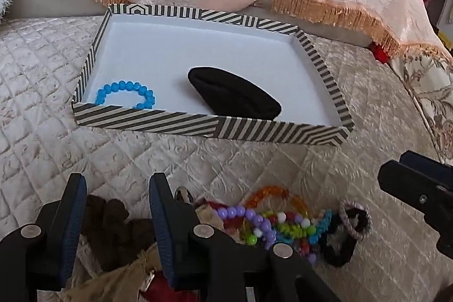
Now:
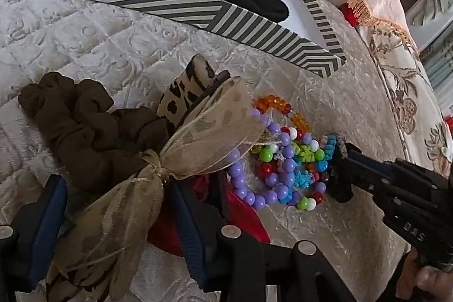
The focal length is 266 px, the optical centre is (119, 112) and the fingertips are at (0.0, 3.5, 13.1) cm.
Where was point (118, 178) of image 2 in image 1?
[120, 265]
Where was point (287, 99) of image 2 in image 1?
[288, 183]
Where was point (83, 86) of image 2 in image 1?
[108, 205]
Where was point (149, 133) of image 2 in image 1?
[148, 238]
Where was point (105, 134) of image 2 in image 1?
[120, 237]
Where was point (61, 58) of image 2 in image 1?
[98, 181]
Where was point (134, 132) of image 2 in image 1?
[138, 236]
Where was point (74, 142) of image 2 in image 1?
[100, 241]
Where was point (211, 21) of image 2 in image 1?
[214, 131]
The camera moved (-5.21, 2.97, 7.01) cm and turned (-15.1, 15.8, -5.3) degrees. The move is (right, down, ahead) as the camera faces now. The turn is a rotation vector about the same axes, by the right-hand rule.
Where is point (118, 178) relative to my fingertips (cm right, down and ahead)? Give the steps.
In image 1: (120, 265)
Lens distortion: large, but it has little effect on this depth
With the camera's turn undone = (120, 265) rotated by (15.1, -15.8, 5.3) degrees = (38, 183)
Parallax in x = 38 − 118 = -80 px
Pixels from centre = 38 − 119 = -81 px
Depth = (focal length × move right − pixels from centre × move ahead) / parallax = (266 × (-5.21) − (-81) × 7.01) / (-80) = (-1385.86 − (-567.81)) / (-80) = -818.05 / (-80) = 10.2 cm
Right of the camera = (x − centre x) × depth / focal length = (118 − 119) × 10.2 / 266 = 0.0 cm
Down from the camera = (y − centre y) × depth / focal length = (178 − 112) × 10.2 / 266 = 2.5 cm
From the fingertips = (right, down, depth) − fingertips = (0.0, 2.5, 10.2) − (0.0, 3.5, 13.1) = (0.0, -1.0, -2.9) cm
Would closing now pinch that exact spot? maybe
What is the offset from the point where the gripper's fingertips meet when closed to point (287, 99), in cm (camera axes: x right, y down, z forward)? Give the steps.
In image 1: (288, 183)
Lens distortion: large, but it has little effect on this depth
With the camera's turn undone = (288, 183) rotated by (15.1, -15.8, 5.3) degrees = (191, 117)
Parallax in x = 191 − 287 = -96 px
Pixels from centre = 191 − 119 = 72 px
Depth = (focal length × move right − pixels from centre × move ahead) / parallax = (266 × (-5.21) − 72 × 7.01) / (-96) = (-1385.86 − 504.72) / (-96) = -1890.58 / (-96) = 19.7 cm
Right of the camera ≈ 14.5 cm
Down from the camera ≈ -1.2 cm
From the fingertips = (right, down, depth) − fingertips = (14.5, -1.2, 19.7) − (0.0, 3.5, 13.1) = (14.5, -4.7, 6.6) cm
Would closing now pinch that exact spot? no
